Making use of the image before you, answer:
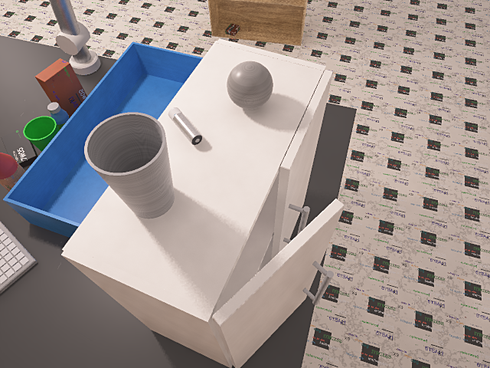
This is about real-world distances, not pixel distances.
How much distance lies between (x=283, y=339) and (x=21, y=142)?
89.8 cm

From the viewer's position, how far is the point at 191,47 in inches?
102.52

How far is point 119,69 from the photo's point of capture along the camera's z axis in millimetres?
1103

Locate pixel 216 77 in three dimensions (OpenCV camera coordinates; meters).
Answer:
(-0.046, -0.169, 0.583)

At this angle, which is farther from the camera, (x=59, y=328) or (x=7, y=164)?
(x=7, y=164)

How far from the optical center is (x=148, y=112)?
1.13m

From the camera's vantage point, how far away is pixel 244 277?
62.1 cm

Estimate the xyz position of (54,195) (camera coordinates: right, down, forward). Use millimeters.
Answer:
(-510, 30, 979)

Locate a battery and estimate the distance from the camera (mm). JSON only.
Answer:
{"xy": [185, 126], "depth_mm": 506}

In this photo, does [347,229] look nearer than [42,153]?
No

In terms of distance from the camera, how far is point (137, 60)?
117.6 centimetres

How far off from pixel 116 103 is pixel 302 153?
78.7 cm

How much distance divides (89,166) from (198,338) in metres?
0.67

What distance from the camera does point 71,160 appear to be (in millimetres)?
1012

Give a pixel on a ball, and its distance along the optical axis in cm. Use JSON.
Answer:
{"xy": [249, 85], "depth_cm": 49.2}

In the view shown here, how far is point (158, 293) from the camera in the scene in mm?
400

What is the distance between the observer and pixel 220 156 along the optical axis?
499mm

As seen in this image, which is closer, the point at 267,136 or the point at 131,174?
the point at 131,174

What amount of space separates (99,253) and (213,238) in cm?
13.4
